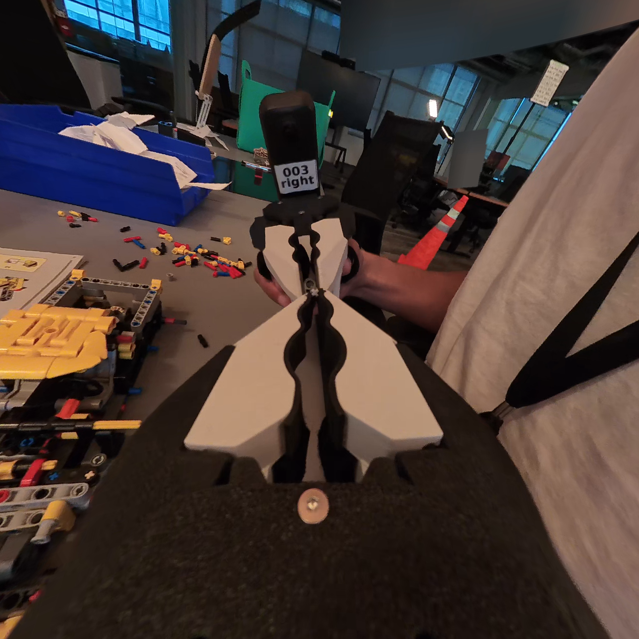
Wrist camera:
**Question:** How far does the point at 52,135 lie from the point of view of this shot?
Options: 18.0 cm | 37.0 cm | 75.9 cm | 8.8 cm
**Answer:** 37.0 cm

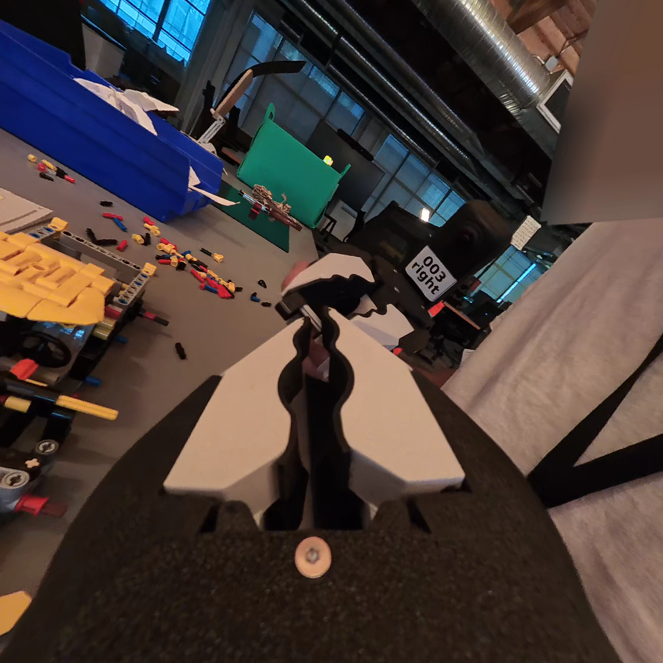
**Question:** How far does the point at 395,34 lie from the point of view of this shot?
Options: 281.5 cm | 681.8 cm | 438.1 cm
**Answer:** 438.1 cm

